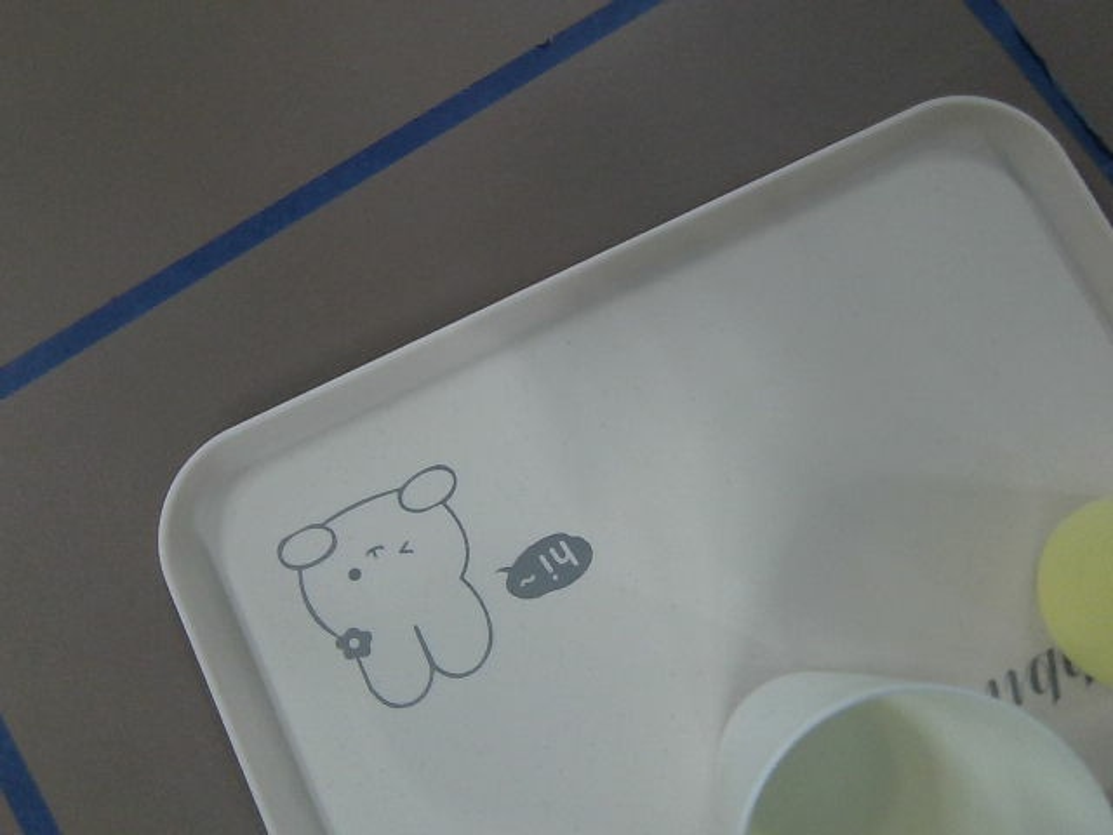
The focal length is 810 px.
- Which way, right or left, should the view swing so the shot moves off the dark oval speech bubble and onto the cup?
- right
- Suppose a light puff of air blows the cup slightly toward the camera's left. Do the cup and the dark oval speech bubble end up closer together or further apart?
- closer together
